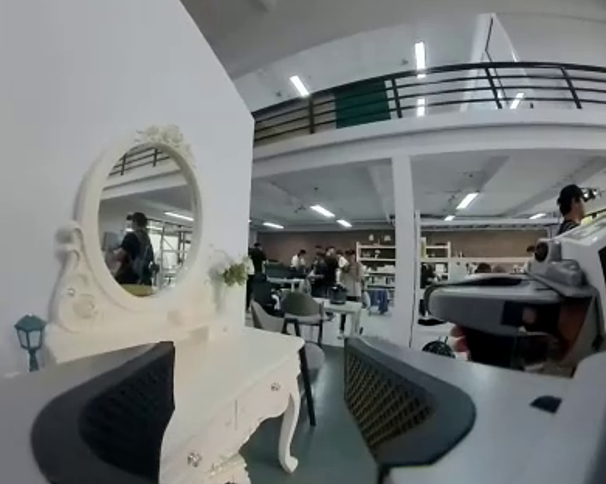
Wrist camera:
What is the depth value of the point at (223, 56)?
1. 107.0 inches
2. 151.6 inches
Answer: 2
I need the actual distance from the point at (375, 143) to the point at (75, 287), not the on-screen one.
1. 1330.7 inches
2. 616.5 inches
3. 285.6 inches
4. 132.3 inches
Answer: 4
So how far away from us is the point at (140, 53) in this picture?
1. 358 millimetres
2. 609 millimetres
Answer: 2
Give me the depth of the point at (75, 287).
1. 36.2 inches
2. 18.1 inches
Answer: 2
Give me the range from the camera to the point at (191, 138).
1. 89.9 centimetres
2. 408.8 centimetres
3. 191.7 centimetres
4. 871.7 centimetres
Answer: 1
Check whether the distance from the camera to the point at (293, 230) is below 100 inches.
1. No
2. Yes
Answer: 1
